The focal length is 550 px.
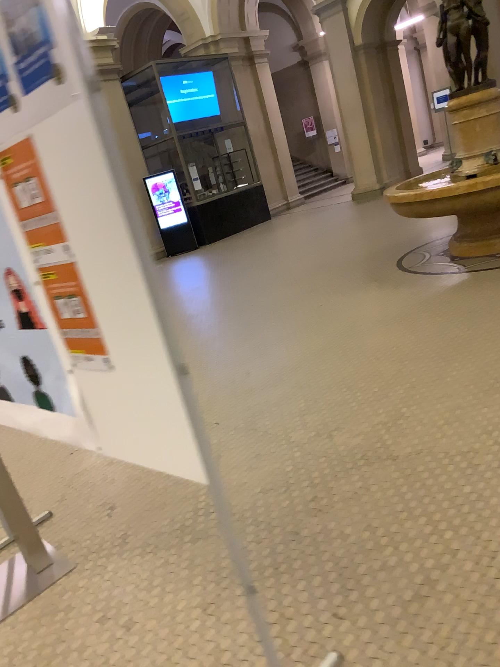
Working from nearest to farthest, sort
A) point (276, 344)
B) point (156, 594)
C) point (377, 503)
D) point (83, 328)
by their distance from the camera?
point (83, 328) < point (156, 594) < point (377, 503) < point (276, 344)

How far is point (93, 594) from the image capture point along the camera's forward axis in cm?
220

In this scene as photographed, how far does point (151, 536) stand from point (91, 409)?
3.71 ft

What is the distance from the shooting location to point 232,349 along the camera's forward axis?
15.3 ft

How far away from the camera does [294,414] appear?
3271mm

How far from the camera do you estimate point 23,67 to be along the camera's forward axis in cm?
121

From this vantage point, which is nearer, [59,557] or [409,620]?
[409,620]

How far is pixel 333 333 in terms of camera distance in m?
4.47

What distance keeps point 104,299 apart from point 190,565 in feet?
4.45

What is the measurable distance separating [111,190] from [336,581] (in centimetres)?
152

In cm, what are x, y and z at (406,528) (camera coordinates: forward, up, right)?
(207, -76, 59)

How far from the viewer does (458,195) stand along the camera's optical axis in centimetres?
497

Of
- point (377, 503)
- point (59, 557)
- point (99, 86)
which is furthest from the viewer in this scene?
point (59, 557)

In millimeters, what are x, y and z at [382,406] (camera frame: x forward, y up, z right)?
(3070, -445, 745)

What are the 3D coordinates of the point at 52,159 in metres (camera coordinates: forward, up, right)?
(1.24, 0.38, -0.44)

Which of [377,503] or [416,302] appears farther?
[416,302]

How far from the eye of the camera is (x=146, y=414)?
1392 mm

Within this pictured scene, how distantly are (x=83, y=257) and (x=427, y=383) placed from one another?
94.3 inches

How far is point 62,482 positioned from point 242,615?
1.67 metres

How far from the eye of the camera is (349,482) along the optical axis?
2467 millimetres

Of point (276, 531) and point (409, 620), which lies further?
point (276, 531)

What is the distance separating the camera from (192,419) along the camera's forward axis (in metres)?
1.29

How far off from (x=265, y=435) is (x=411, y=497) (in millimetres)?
1035
